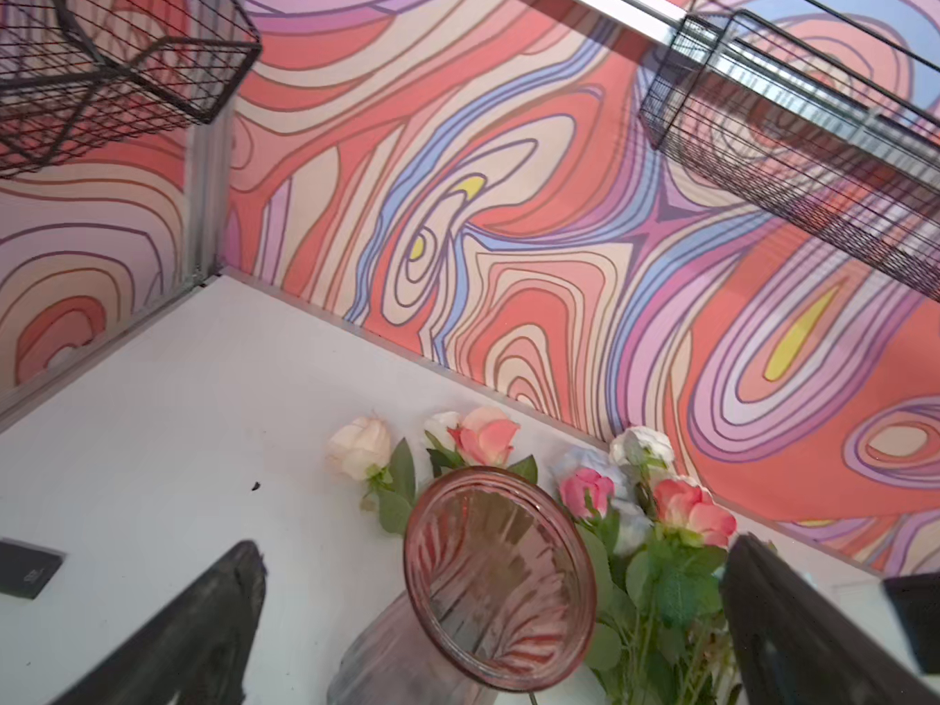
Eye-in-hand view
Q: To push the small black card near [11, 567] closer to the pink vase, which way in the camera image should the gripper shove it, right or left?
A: right
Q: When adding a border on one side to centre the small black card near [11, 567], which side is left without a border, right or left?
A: right
